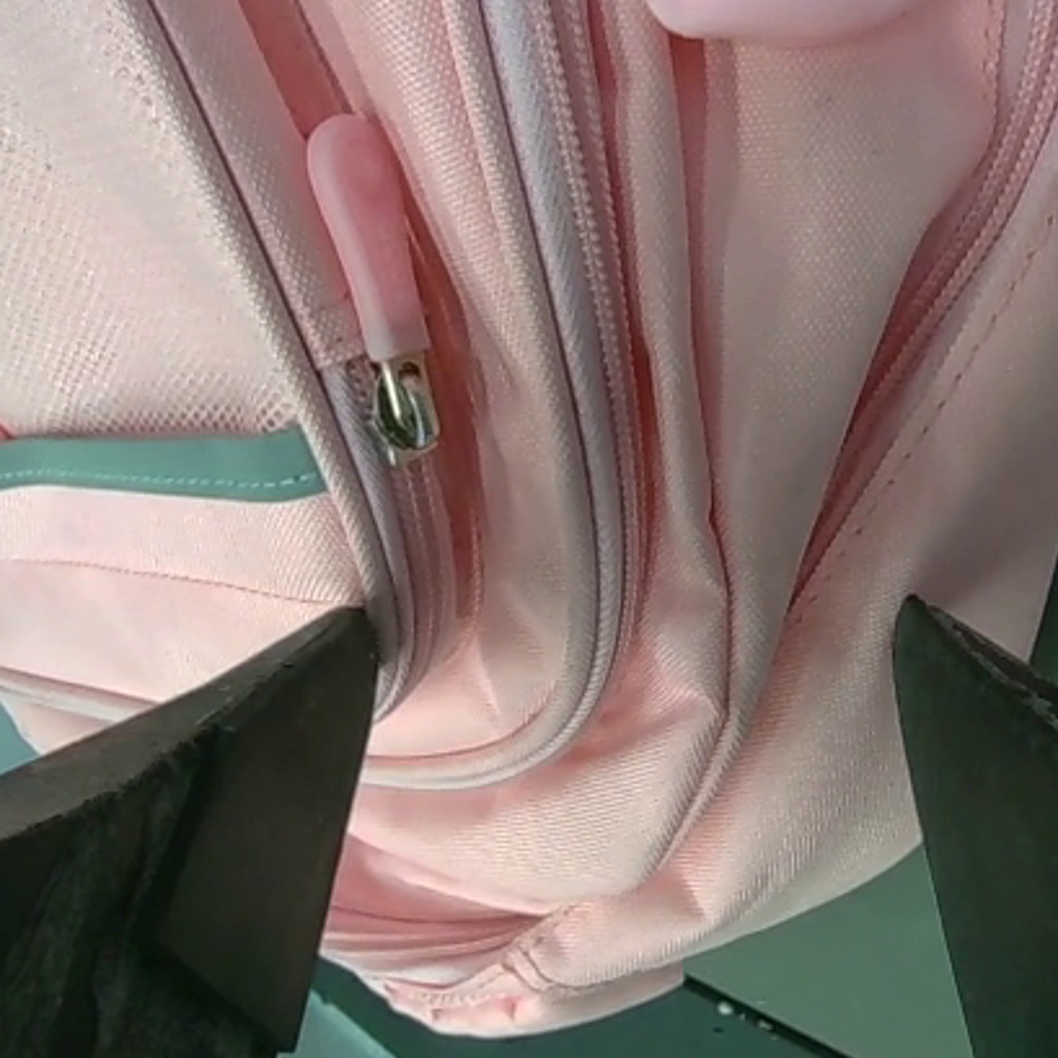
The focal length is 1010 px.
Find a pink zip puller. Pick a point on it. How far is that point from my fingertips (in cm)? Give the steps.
Where the fingertips would meet: pixel (637, 618), depth ≈ 14.9 cm
Pink zip puller: pixel (368, 244), depth ≈ 12.4 cm
Forward = object depth - fingertip depth = 12.4 - 14.9 = -2.5 cm
Right of the fingertips ≈ -3.2 cm
Down from the fingertips ≈ -4.9 cm
Total distance = sqrt(forward^2 + right^2 + down^2) = sqrt((-2.5)^2 + (-3.2)^2 + (-4.9)^2) = 6.4 cm
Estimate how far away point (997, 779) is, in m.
0.105
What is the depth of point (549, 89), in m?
0.110
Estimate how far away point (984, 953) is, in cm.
10.9
